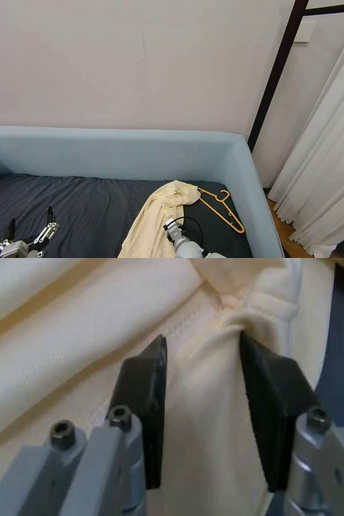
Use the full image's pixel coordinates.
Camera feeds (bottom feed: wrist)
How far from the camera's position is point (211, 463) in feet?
0.495

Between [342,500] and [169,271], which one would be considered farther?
[169,271]

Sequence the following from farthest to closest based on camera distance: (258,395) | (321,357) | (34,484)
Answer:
1. (321,357)
2. (258,395)
3. (34,484)

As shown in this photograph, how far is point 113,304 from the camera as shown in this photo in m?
0.142

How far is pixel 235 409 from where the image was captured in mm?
154

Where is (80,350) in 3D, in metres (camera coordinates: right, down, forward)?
(-0.042, -0.013, 0.133)

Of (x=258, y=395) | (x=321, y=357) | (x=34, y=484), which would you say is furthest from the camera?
(x=321, y=357)

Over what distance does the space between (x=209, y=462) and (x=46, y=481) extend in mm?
89

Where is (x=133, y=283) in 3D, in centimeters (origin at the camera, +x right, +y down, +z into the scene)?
(-2.0, -4.1, 14.7)

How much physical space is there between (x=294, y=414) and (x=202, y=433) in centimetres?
5.7

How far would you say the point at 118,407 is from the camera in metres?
0.100

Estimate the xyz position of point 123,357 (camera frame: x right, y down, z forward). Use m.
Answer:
(-0.025, -0.011, 0.146)

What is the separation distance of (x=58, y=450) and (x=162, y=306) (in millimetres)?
80

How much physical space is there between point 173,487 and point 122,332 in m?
0.064

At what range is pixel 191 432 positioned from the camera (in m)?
0.147

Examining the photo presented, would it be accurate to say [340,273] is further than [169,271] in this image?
Yes

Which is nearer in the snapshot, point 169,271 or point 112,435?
point 112,435

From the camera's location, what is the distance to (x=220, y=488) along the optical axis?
0.501 ft

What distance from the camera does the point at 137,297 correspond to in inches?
5.71

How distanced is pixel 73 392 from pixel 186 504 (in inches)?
2.79

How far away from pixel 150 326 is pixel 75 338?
0.123 feet

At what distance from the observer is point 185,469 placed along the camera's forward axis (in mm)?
148

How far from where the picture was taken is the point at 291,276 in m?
0.146
